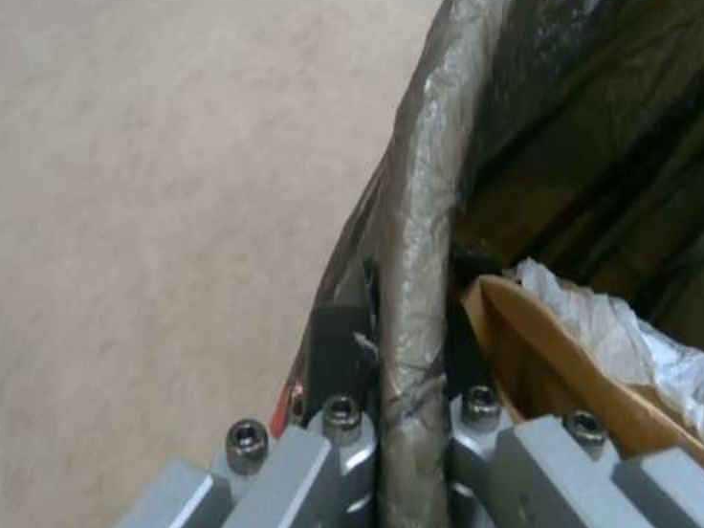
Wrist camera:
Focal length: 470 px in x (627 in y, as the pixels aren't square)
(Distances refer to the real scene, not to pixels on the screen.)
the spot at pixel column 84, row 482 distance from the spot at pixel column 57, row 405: 8 cm
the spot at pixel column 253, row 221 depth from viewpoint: 57 cm
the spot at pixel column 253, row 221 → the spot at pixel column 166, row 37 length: 31 cm
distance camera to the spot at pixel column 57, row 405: 48 cm
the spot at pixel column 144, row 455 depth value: 46 cm
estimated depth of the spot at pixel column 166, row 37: 71 cm
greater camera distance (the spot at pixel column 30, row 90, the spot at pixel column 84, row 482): the spot at pixel column 30, row 90
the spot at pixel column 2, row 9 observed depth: 76 cm
